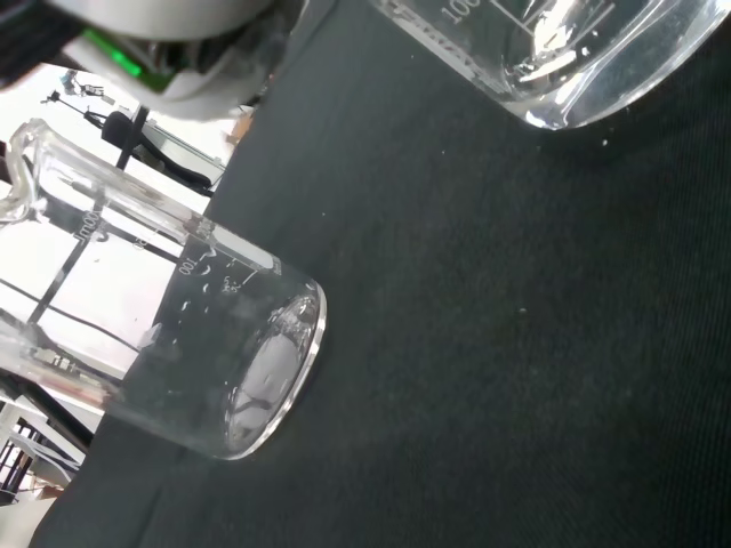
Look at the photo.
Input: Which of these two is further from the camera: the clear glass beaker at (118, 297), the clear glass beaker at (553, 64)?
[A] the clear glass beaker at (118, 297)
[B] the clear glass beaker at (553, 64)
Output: A
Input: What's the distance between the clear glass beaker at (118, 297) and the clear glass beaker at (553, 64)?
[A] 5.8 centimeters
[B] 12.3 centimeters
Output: B
